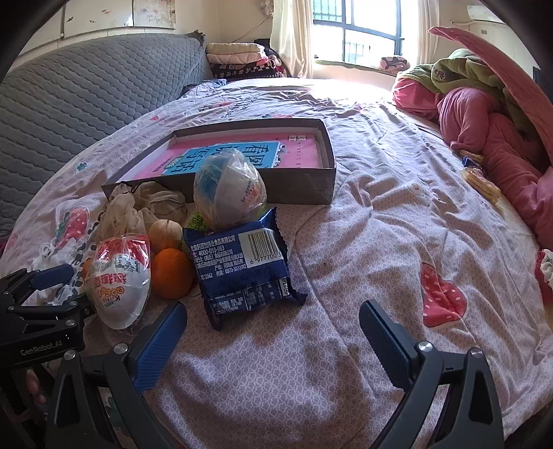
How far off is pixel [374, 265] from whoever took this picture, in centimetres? 14.4 centimetres
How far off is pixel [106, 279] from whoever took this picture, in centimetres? 10.1 centimetres
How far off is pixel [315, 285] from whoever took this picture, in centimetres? 14.3 centimetres
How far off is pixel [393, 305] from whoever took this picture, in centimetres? 12.1 centimetres
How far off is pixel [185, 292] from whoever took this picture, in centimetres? 14.2 centimetres
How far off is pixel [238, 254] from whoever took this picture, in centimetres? 12.4 centimetres
